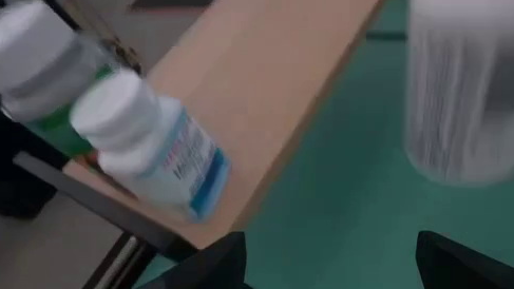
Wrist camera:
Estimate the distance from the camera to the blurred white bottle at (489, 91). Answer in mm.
137

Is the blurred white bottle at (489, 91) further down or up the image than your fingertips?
up

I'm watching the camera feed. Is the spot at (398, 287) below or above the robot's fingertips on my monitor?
below

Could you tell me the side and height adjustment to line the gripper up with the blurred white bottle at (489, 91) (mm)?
65 to the right, then 46 up

